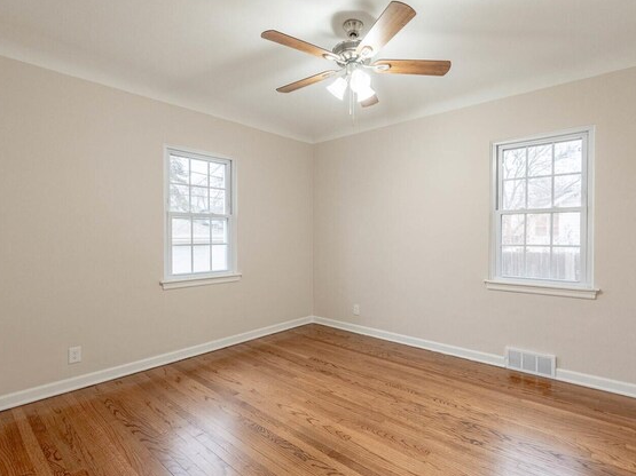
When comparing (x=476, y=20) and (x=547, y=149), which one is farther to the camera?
(x=547, y=149)

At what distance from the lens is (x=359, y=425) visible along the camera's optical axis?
2.34m

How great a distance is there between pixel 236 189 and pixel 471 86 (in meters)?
2.64

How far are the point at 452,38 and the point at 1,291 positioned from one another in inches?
143

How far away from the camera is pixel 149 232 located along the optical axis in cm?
337

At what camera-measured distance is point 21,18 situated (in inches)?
89.9

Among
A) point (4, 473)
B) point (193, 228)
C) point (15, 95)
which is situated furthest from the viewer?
point (193, 228)

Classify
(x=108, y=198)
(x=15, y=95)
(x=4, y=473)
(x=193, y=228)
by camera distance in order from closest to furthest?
(x=4, y=473)
(x=15, y=95)
(x=108, y=198)
(x=193, y=228)

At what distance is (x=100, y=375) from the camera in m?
3.08

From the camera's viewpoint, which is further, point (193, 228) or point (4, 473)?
point (193, 228)

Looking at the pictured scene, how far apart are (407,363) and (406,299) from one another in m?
0.77

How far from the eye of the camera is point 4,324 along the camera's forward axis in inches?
104

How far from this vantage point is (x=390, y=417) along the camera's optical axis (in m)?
2.43

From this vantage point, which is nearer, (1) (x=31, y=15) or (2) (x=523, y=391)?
(1) (x=31, y=15)

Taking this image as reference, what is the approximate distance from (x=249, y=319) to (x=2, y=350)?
7.01ft

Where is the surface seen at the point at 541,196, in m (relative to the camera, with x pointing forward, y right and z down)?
(3.10, 2.02, -0.38)

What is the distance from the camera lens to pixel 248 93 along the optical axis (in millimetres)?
3459

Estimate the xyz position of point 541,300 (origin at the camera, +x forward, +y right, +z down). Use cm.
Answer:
(304, 196, 54)

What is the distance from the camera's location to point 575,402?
2568mm

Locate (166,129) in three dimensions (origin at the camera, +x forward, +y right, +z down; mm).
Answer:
(3460, -1454, -1051)

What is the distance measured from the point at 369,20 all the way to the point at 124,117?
2.29m

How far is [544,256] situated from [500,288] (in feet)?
1.57

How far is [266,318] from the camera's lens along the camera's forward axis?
4.41m
